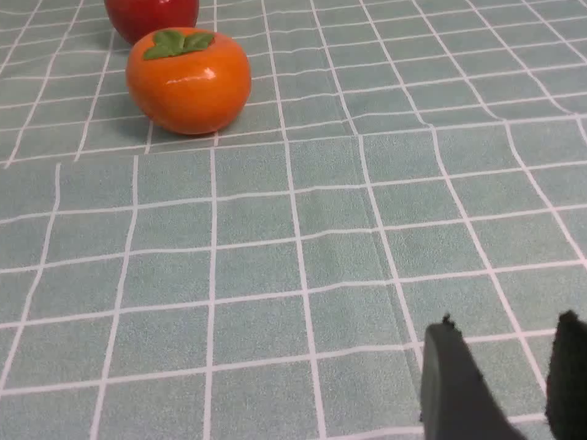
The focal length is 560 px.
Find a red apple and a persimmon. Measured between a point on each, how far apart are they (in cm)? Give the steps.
Red apple: at (135, 17), depth ≈ 46.0 cm
Persimmon: at (187, 66), depth ≈ 35.4 cm
Difference across the image ≈ 9.4 cm
Depth difference = 46.0 - 35.4 = 10.6 cm
Total distance = √(difference across the image² + depth difference²) = √(9.4² + 10.6²) = 14.2 cm
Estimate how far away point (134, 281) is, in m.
0.30
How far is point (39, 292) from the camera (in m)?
0.30
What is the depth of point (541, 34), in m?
0.46
